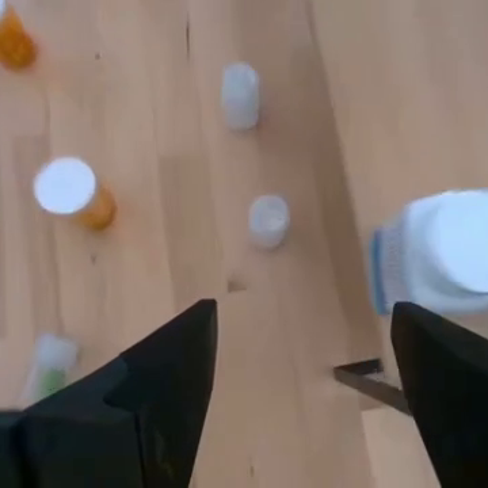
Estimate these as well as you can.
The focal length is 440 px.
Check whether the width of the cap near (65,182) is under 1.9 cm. No
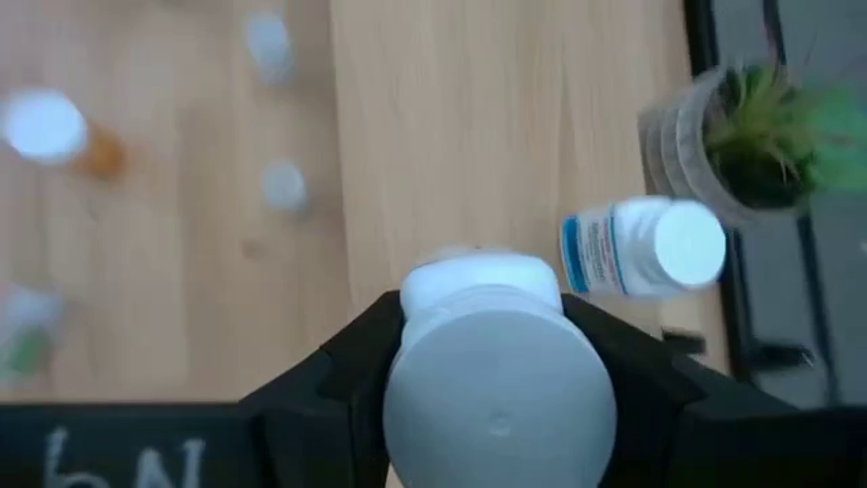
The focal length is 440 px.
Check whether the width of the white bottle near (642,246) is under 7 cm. Yes
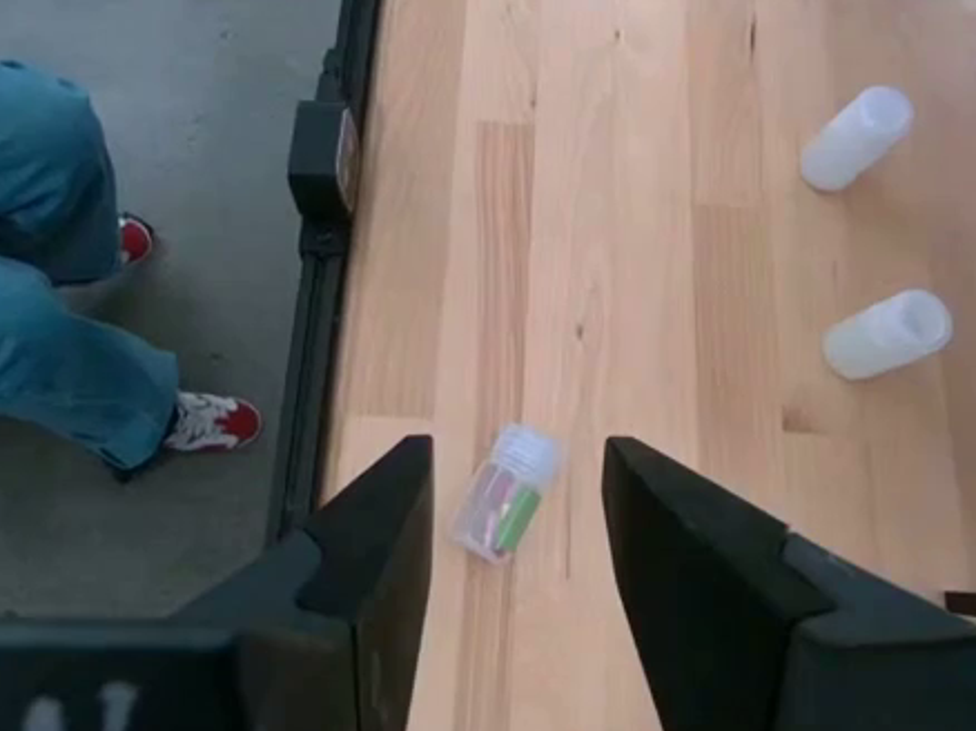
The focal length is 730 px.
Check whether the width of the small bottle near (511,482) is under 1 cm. No
